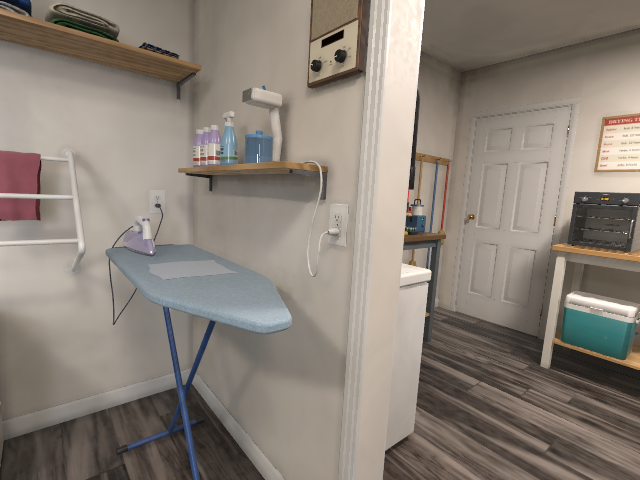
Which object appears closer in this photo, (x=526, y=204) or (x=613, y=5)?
(x=613, y=5)

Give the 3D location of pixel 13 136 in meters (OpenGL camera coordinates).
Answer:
(-1.272, 0.430, -1.408)

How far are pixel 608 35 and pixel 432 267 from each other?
7.164ft

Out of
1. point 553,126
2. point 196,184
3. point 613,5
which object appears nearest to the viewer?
point 196,184

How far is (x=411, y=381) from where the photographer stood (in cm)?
157.9

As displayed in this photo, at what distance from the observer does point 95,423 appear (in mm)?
1654

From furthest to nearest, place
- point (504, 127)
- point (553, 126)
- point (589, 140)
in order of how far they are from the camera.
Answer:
point (504, 127) > point (553, 126) > point (589, 140)

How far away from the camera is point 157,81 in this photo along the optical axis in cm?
171.7

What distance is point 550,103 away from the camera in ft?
9.415

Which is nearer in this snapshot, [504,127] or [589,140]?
[589,140]

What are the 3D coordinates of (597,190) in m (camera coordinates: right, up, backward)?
(2.171, 0.387, -2.655)

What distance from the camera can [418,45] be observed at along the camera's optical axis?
89.9cm

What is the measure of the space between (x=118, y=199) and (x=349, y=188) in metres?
1.302

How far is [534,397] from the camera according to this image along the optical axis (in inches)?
82.15

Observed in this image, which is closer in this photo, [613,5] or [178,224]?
[178,224]

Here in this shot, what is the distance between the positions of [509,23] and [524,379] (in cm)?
252.6

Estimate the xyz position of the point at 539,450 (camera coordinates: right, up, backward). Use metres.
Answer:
(1.059, -1.015, -1.637)

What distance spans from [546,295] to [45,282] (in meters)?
3.529

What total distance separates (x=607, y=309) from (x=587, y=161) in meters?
1.209

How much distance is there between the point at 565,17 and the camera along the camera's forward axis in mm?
2352

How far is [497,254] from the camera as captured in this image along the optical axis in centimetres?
327.2

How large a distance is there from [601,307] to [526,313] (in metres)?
0.901

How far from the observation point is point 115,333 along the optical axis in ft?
5.754
